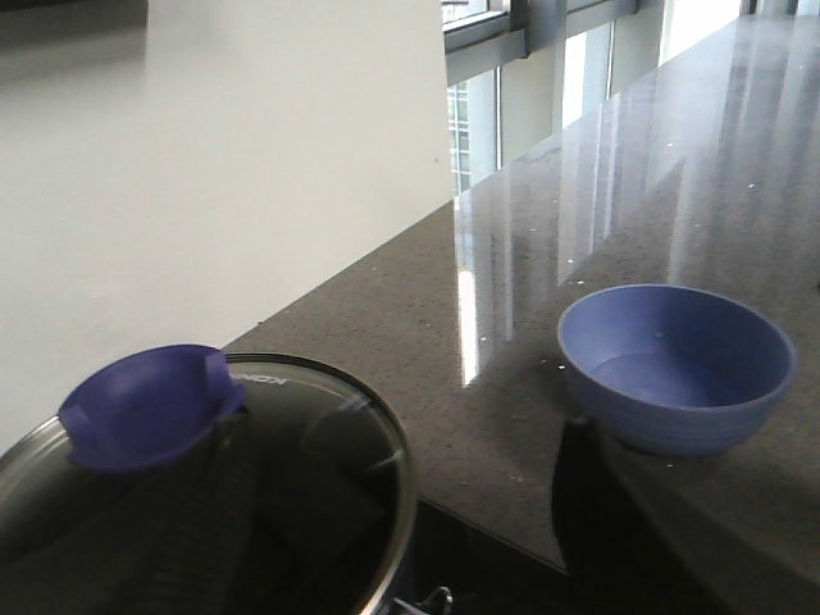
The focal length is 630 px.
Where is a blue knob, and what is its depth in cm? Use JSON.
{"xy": [147, 405], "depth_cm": 23.5}
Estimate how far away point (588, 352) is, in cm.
48.5
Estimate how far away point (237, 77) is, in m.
0.53
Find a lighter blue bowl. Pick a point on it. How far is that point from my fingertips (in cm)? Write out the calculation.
Where the fingertips would meet: pixel (408, 461), depth ≈ 11.6 cm
Lighter blue bowl: pixel (678, 367), depth ≈ 49.2 cm
Forward = object depth - fingertip depth = 49.2 - 11.6 = 37.6 cm
Right of the fingertips ≈ 20.7 cm
Down from the fingertips ≈ 3.3 cm
Straight-line distance = sqrt(forward^2 + right^2 + down^2) = sqrt(37.6^2 + 20.7^2 + 3.3^2) = 43.0 cm
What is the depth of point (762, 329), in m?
0.45
